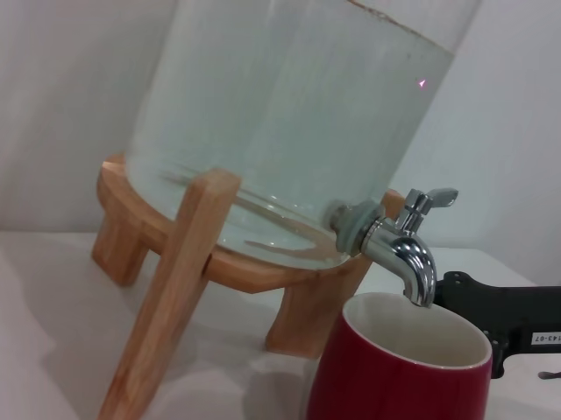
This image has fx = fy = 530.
From the look of it, the surface at (29,218) is 39.6 cm from the camera.
Going straight from the spout seen at (411,263) to the surface at (437,143) covers 43.0 cm.
As the crow flies, the cup seen at (398,368) to the surface at (463,246) is 65.7 cm.
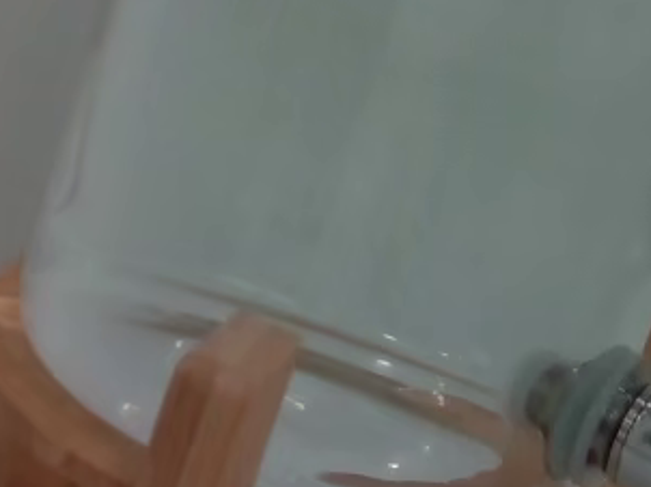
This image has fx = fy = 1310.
From the look of it, the surface at (365,401) is 29.2 cm from the camera.
Going straight from the surface at (98,173) to the surface at (641,274) covers 12.2 cm.
As the crow flies, the surface at (639,350) to the surface at (427,63) is 8.8 cm.
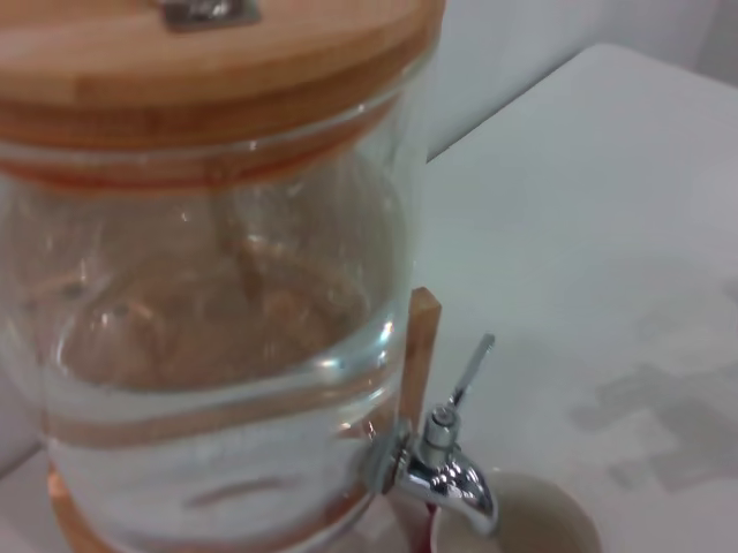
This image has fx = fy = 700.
From the look of it, the faucet seen at (445,472) is 27.2 cm from the camera.
Going straight from the surface at (498,235) to the surface at (449,187) covers 7.0 cm.
As the crow flies, the faucet seen at (445,472) to the surface at (541,406) is 20.2 cm.
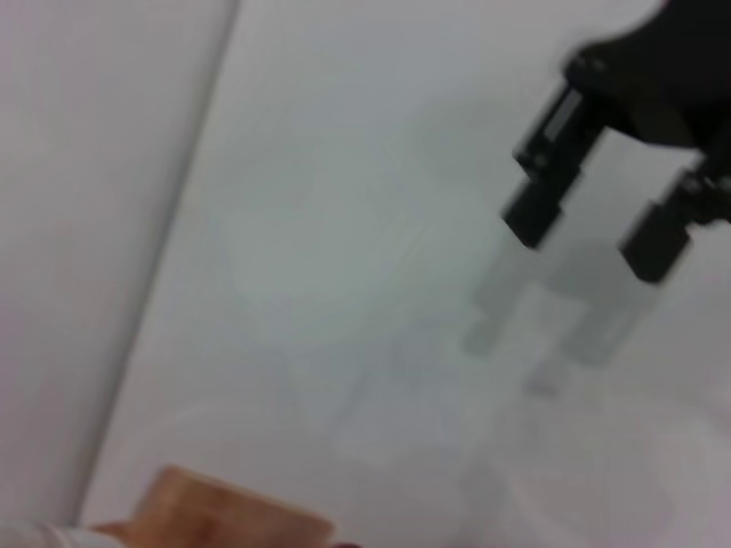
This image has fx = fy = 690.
From the look of it, the wooden stand seen at (217,514) is 26.9 cm from the camera.
Going straight from the wooden stand seen at (217,514) to the surface at (215,120) covers 34.3 cm.
As the crow flies, the surface at (237,144) to the surface at (569,395) is 30.1 cm.
